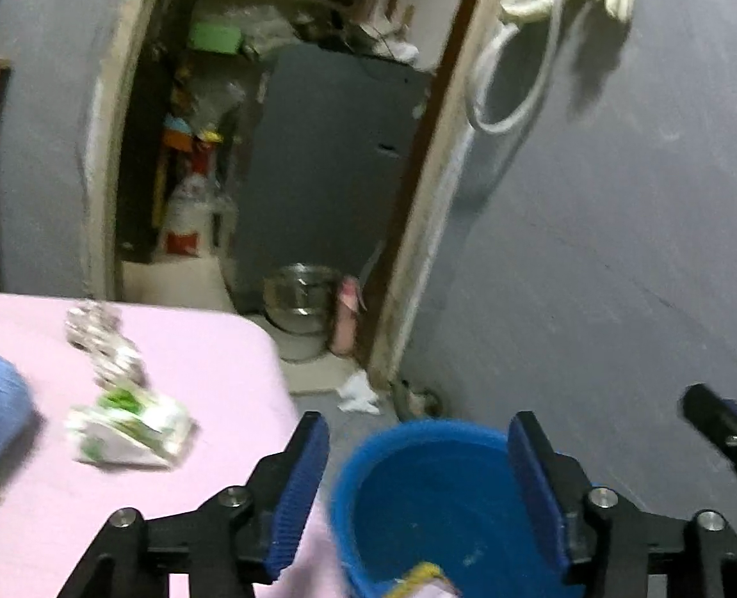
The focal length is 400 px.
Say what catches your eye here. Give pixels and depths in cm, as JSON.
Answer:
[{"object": "open doorway", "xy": [311, 145], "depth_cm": 105.6}, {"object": "blue bucket", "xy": [452, 542], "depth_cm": 41.2}, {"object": "silvery crinkled wrapper", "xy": [103, 340], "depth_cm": 22.1}, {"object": "crumpled green-and-white packet", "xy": [129, 426], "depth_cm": 15.7}, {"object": "grey wall", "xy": [702, 209], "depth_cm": 41.7}, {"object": "steel pot", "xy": [298, 289], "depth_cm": 100.6}]

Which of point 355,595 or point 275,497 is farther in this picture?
point 355,595

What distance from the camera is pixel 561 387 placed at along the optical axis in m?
0.660

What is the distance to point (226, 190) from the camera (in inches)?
57.20

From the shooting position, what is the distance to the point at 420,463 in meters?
0.373

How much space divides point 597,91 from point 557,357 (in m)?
0.530

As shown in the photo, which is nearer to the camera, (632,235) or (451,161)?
(632,235)

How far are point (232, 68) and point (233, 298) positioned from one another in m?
1.099

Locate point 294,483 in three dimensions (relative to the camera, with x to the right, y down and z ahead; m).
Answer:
(-0.018, 0.042, 0.083)

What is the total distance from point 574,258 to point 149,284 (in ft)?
4.368

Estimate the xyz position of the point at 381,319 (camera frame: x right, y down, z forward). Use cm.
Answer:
(3.5, 5.3, 101.5)

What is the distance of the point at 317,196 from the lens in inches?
44.84

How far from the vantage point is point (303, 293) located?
3.305 ft

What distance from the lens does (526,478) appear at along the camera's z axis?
0.288 ft

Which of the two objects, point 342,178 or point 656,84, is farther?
point 342,178

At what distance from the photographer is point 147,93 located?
110.8 centimetres

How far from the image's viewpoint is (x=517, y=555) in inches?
14.06

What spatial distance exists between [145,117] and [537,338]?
1.436 m
